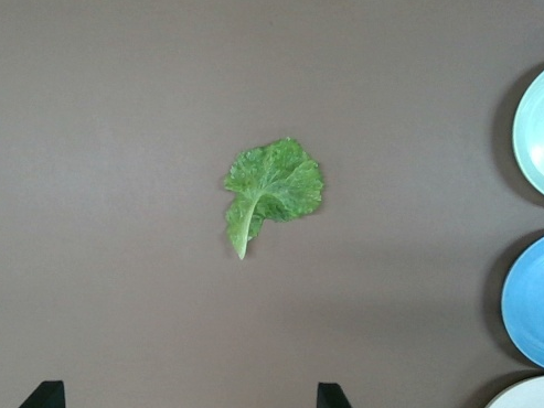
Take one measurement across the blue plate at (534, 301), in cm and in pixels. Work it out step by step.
True size ≈ 15.9 cm
Edge pixels: (534, 243), (534, 362)
Size in pixels = 362 − 243 = 119 px
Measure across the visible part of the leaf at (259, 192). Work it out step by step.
True size ≈ 13.8 cm
Edge pixels: (226, 215), (312, 158)
Size in pixels = √((312 − 226)² + (215 − 158)²) = 103 px
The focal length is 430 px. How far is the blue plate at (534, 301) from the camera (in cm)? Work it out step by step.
Depth = focal length × true size / size in pixels = 430 × 15.9 / 119 = 57.5 cm
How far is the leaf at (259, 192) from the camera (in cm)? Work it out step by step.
Depth = focal length × true size / size in pixels = 430 × 13.8 / 103 = 57.6 cm
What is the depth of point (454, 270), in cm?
58.2
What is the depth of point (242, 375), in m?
0.62
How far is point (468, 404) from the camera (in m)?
0.60
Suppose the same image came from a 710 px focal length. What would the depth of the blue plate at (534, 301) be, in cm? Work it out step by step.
Depth = focal length × true size / size in pixels = 710 × 15.9 / 119 = 94.9 cm
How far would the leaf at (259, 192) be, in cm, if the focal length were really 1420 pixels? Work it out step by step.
Depth = focal length × true size / size in pixels = 1420 × 13.8 / 103 = 190.3 cm
